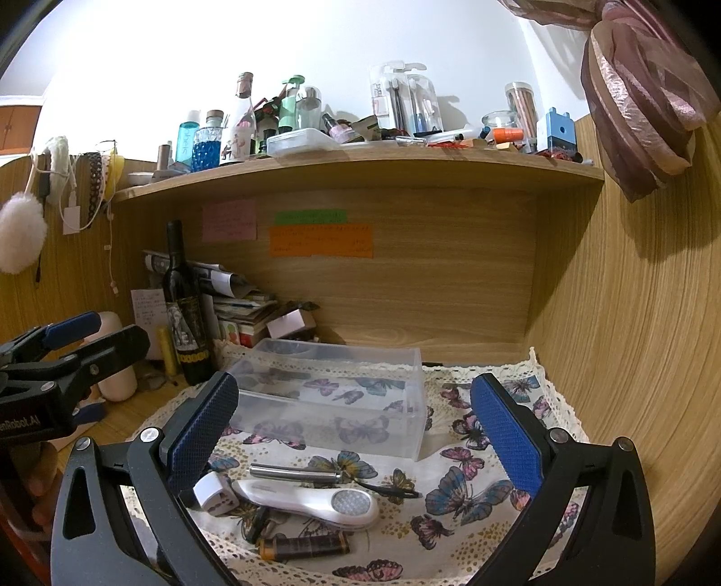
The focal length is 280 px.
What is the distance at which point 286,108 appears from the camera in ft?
1.275

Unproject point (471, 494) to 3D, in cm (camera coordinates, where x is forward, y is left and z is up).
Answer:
(22.0, -12.4, -20.6)

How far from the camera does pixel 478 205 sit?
1.464ft

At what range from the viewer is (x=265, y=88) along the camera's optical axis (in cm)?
47.0

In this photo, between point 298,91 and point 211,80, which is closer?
point 298,91

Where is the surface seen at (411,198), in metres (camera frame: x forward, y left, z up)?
(0.467, -0.104, 0.180)

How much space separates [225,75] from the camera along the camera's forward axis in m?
0.469

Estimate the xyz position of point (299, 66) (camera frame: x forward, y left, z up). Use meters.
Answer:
(0.448, 0.118, 0.514)

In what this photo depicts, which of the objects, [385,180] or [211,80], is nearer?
[385,180]

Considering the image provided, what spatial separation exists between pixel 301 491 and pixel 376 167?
35.6 centimetres

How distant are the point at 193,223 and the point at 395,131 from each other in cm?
50.7

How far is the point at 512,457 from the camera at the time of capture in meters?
0.069

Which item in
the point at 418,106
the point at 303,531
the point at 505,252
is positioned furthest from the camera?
the point at 505,252

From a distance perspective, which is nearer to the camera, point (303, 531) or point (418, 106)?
point (303, 531)

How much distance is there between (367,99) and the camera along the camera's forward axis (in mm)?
445

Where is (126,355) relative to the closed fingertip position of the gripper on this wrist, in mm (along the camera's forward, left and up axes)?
(-30, 110, 9)

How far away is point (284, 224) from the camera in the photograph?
0.522 m

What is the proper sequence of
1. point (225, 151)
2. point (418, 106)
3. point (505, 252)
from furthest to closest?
point (505, 252), point (418, 106), point (225, 151)

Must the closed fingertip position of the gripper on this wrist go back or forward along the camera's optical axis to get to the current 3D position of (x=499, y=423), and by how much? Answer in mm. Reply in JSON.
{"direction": "back", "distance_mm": 47}

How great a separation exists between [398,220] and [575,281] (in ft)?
1.043

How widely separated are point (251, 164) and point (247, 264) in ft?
0.995

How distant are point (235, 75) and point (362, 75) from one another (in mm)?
318

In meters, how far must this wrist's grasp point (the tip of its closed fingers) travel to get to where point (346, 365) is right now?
0.354

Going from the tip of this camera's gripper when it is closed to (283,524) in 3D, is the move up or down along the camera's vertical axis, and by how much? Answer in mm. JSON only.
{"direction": "down", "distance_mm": 179}

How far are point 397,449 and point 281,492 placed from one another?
140 mm

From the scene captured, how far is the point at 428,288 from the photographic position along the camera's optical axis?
1.658 ft

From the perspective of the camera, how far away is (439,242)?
480 mm
